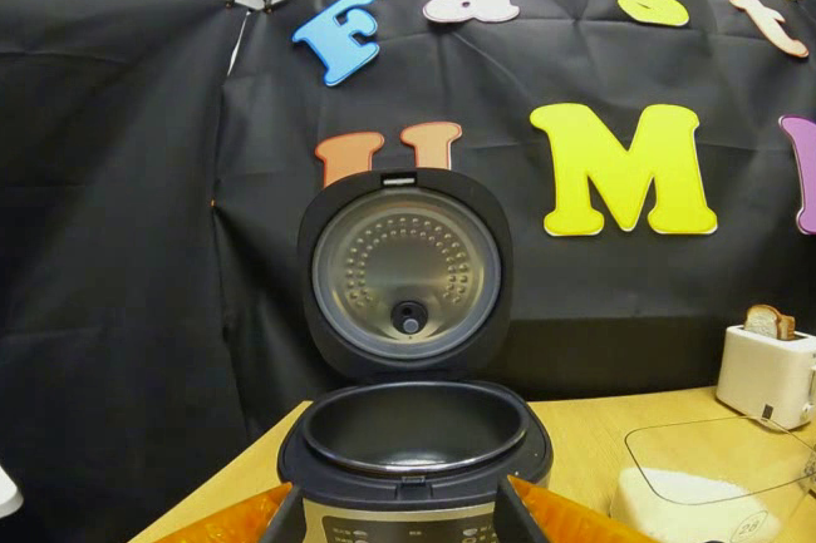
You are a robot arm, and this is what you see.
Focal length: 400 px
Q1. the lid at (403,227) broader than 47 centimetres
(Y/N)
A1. N.

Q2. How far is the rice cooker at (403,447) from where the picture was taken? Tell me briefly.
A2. The distance from the camera to the rice cooker at (403,447) is 38.9 centimetres.

